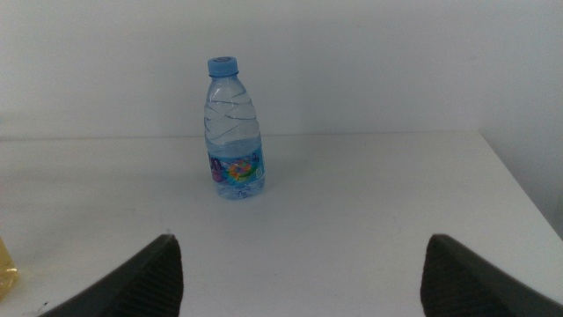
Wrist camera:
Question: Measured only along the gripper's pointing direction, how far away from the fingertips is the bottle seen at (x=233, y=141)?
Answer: 33 cm

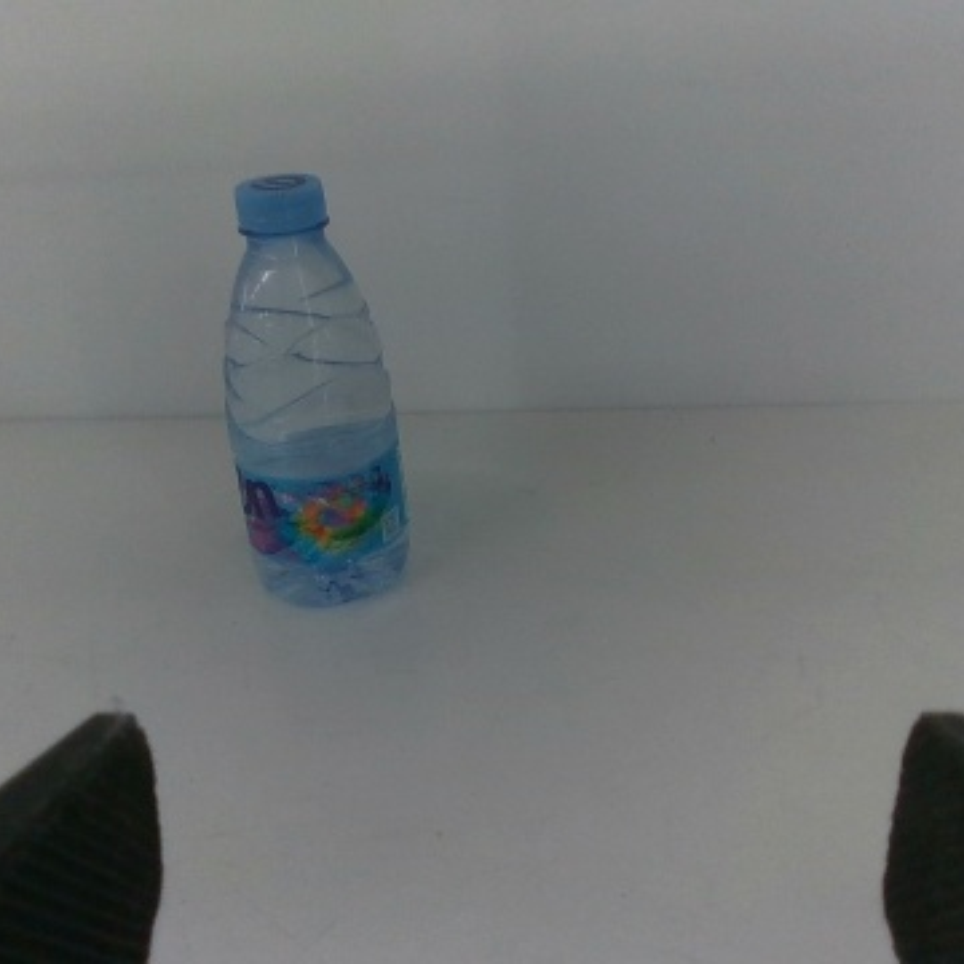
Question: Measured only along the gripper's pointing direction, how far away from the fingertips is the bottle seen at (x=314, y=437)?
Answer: 33 cm

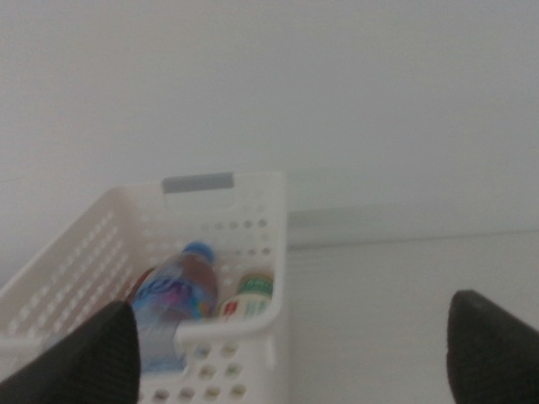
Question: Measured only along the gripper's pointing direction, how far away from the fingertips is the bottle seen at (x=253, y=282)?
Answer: 31 cm

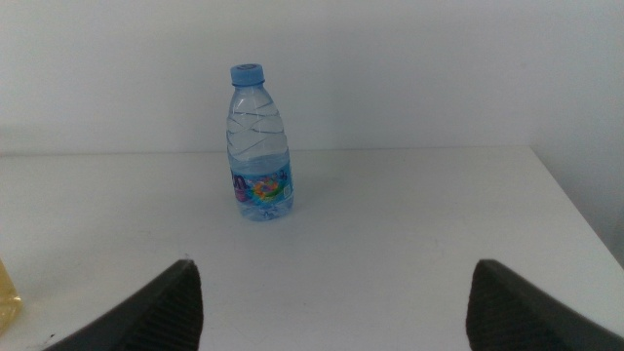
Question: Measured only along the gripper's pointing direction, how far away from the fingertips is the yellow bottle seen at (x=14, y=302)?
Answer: 21 cm

